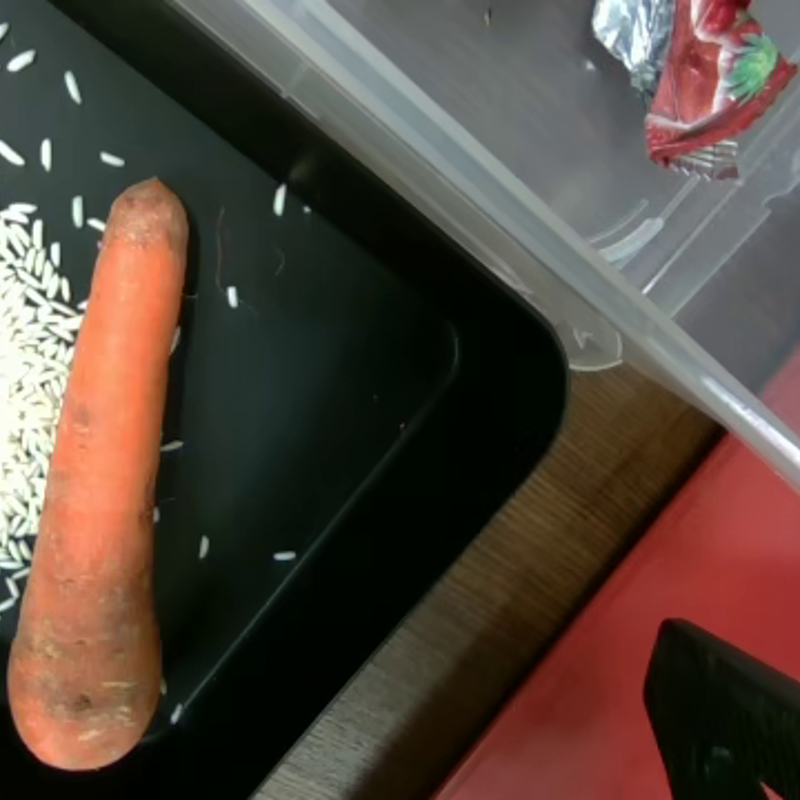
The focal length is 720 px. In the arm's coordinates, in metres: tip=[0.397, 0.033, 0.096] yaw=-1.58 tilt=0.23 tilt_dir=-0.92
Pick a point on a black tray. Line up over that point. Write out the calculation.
Black tray: at (370, 387)
Where the gripper would land: (231, 408)
Offset right in the picture ≈ 0.038 m
Offset up in the picture ≈ 0.004 m
Picture right, in the arm's axes = (cos(yaw), sin(yaw)) = (cos(-1.58), sin(-1.58)) = (-0.009, -1.000)
Picture up, in the arm's axes = (-sin(yaw), cos(yaw)) = (1.000, -0.009)
Move = offset right × picture right + offset up × picture up = 0.038 × (-0.009, -1.000) + 0.004 × (1.000, -0.009) = (0.004, -0.038) m
Target = tip + move = (0.397, 0.033) + (0.004, -0.038) = (0.401, -0.005) m
Distance to move = √(0.004² + (-0.038)²) = 0.038 m
Lined up to begin with (within 0.02 m)? 0.038 ≥ 0.02, so no
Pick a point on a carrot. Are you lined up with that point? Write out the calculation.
Carrot: at (83, 676)
Where the gripper would land: (231, 408)
Offset right in the picture ≈ -0.040 m
Offset up in the picture ≈ -0.054 m
Picture right, in the arm's axes = (cos(yaw), sin(yaw)) = (cos(-1.58), sin(-1.58)) = (-0.009, -1.000)
Picture up, in the arm's axes = (-sin(yaw), cos(yaw)) = (1.000, -0.009)
Move = offset right × picture right + offset up × picture up = -0.040 × (-0.009, -1.000) + (-0.054) × (1.000, -0.009) = (-0.054, 0.040) m
Target = tip + move = (0.397, 0.033) + (-0.054, 0.040) = (0.343, 0.073) m
Distance to move = √((-0.054)² + 0.040²) = 0.067 m
Lined up (within 0.02 m)? 0.067 ≥ 0.02, so no
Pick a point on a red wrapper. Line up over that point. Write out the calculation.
Red wrapper: at (730, 74)
Where the gripper would land: (231, 408)
Offset right in the picture ≈ 0.108 m
Offset up in the picture ≈ 0.082 m
Picture right, in the arm's axes = (cos(yaw), sin(yaw)) = (cos(-1.58), sin(-1.58)) = (-0.009, -1.000)
Picture up, in the arm's axes = (-sin(yaw), cos(yaw)) = (1.000, -0.009)
Move = offset right × picture right + offset up × picture up = 0.108 × (-0.009, -1.000) + 0.082 × (1.000, -0.009) = (0.081, -0.109) m
Target = tip + move = (0.397, 0.033) + (0.081, -0.109) = (0.478, -0.076) m
Distance to move = √(0.081² + (-0.109)²) = 0.136 m
Lined up to begin with (within 0.02 m)? 0.136 ≥ 0.02, so no
